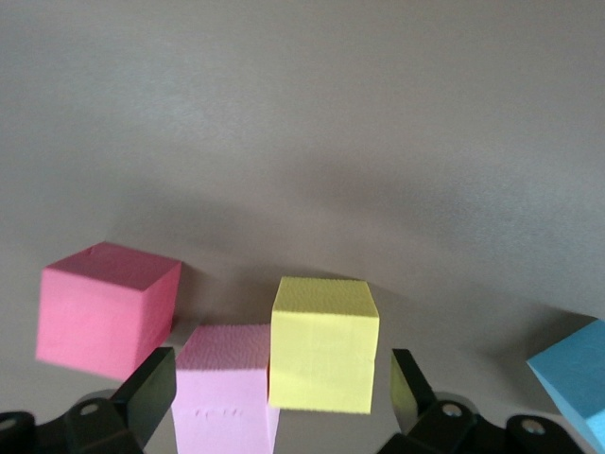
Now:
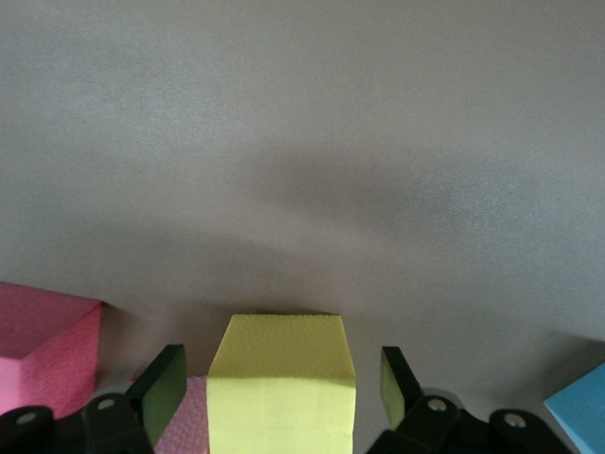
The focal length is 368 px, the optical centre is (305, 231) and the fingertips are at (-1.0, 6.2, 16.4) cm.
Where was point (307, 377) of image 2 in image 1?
[344, 315]
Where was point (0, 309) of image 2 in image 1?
[118, 260]
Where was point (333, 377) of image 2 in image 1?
[363, 316]
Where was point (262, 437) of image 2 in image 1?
[308, 358]
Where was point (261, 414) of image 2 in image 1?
[309, 341]
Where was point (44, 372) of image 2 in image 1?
[151, 305]
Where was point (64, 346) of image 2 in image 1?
[161, 290]
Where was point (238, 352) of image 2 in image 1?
[291, 299]
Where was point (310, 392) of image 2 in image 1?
[345, 327]
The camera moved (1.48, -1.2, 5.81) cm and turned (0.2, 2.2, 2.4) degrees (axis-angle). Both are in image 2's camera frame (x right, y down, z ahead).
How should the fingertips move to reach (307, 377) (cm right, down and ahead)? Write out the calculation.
Same point in image 1: (344, 315)
Lens distortion: small
Corrected for the turn = (344, 315) rotated by (-0.2, -2.2, -2.4) degrees = (333, 315)
Parallax in y = 315 − 377 = -62 px
Pixels from centre = 315 − 231 = 84 px
Depth = (focal length × move down − pixels from centre × move ahead) / parallax = (368 × (-1.2) − 84 × 5.81) / (-62) = (-441.6 − 488.04) / (-62) = -929.64 / (-62) = 15.0 cm
Right of the camera = (x − centre x) × depth / focal length = (307 − 305) × 15.0 / 368 = 0.1 cm
Down from the camera = (y − centre y) × depth / focal length = (377 − 231) × 15.0 / 368 = 6.0 cm
From the fingertips = (right, down, depth) − fingertips = (0.1, 6.0, 15.0) − (-1.0, 6.2, 16.4) = (1.1, -0.2, -1.4) cm
Is that point where the fingertips would close? yes
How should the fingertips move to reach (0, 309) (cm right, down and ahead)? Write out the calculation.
Same point in image 1: (118, 260)
Lens distortion: small
Corrected for the turn = (118, 260) rotated by (-0.2, -2.2, -2.4) degrees = (101, 270)
Parallax in x = 101 − 0 = 101 px
Pixels from centre = 101 − 305 = -204 px
Depth = (focal length × move right − pixels from centre × move ahead) / parallax = (368 × 1.48 − (-204) × 5.81) / 101 = (544.64 − (-1185.24)) / 101 = 1729.88 / 101 = 17.1 cm
Right of the camera ≈ -14.3 cm
Down from the camera ≈ 3.7 cm
From the fingertips = (right, down, depth) − fingertips = (-14.3, 3.7, 17.1) − (-1.0, 6.2, 16.4) = (-13.3, -2.5, 0.7) cm
Is that point where the fingertips would close? no
